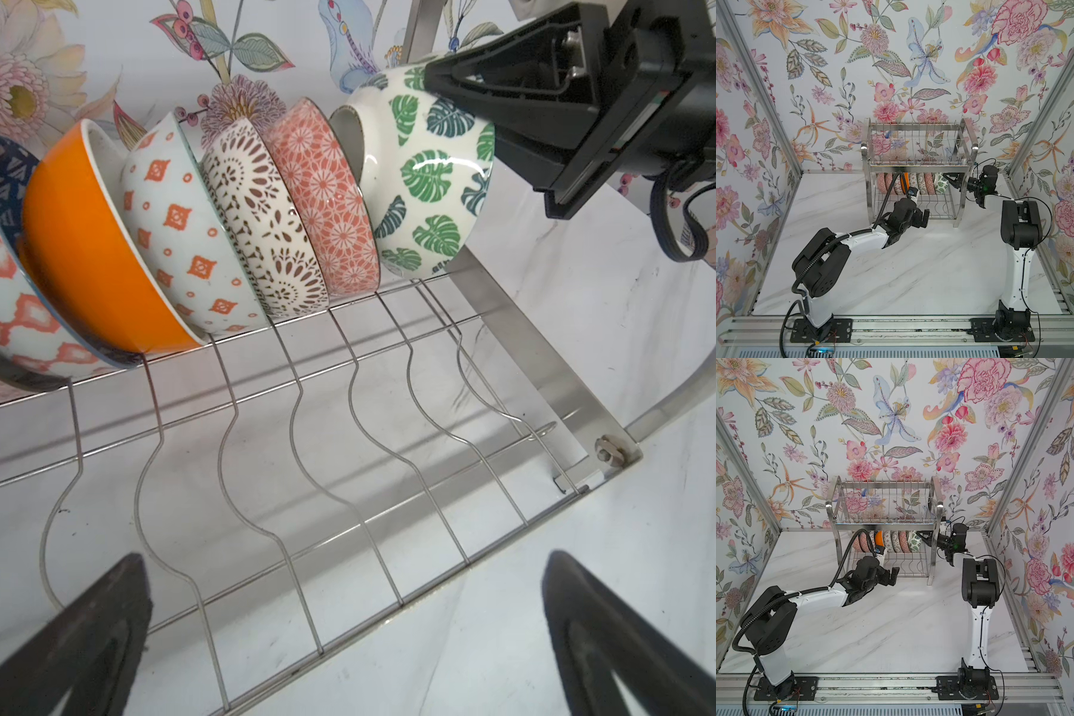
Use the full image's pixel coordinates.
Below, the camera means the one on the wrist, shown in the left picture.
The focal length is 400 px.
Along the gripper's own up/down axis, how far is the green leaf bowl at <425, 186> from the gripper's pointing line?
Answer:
2.6 inches up.
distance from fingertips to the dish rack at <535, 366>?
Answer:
7.5 inches.
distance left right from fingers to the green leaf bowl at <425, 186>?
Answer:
1.5 inches right.
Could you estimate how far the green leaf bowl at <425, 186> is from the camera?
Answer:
7.7 inches.
